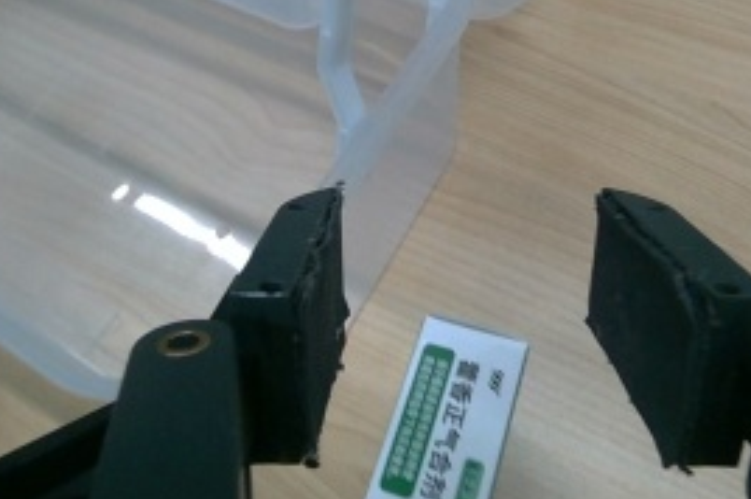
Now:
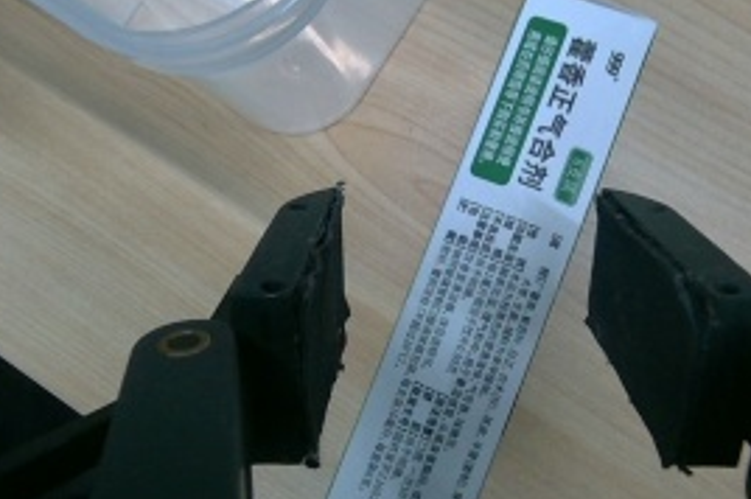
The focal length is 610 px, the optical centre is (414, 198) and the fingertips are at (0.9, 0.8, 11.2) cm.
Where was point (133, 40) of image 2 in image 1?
[92, 381]
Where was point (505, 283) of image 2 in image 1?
out of view
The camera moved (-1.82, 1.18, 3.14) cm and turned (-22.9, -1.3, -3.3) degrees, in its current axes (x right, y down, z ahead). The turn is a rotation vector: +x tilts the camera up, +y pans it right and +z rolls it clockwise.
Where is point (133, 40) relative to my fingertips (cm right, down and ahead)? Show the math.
In image 1: (92, 381)
Lens distortion: small
Without the rotation = (92, 381) rotated by (22.9, 1.3, 3.3) degrees = (116, 114)
Disparity in y = 114 - 40 = 74 px
Pixels from centre = 114 - 198 = -84 px
Depth = (focal length * move down - pixels from centre * move ahead) / disparity = (610 * 1.18 - (-84) * 3.14) / 74 = (719.8 - (-263.76)) / 74 = 983.56 / 74 = 13.3 cm
Right of the camera = (x - centre x) * depth / focal length = (133 - 414) * 13.3 / 610 = -6.1 cm
Down from the camera = (y - centre y) * depth / focal length = (40 - 198) * 13.3 / 610 = -3.4 cm
Offset = (right, down, depth) - fingertips = (-6.1, -3.4, 13.3) - (0.9, 0.8, 11.2) = (-7.0, -4.2, 2.1) cm
Would the fingertips close on that exact spot? no
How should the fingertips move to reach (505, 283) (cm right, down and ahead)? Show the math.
In image 1: out of view, so can't triangulate
Estimated depth ~ 12.4 cm
Right of the camera = (x - centre x) * depth / focal length = (505 - 414) * 12.4 / 610 = 1.8 cm
Down from the camera = (y - centre y) * depth / focal length = (283 - 198) * 12.4 / 610 = 1.7 cm
Offset = (right, down, depth) - fingertips = (1.8, 1.7, 12.4) - (0.9, 0.8, 11.2) = (0.9, 0.9, 1.2) cm
Would the fingertips close on that exact spot? maybe
